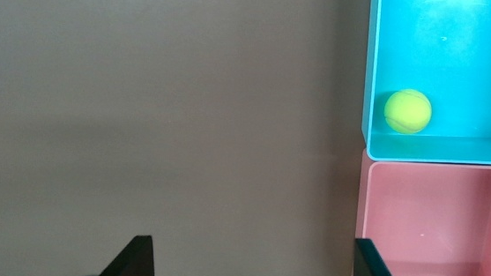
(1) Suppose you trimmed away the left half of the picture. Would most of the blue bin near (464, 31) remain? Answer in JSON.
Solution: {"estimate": "yes"}
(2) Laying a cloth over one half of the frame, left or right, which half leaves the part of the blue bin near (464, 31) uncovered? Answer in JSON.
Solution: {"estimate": "left"}
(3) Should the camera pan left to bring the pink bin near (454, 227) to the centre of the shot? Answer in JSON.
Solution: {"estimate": "no"}
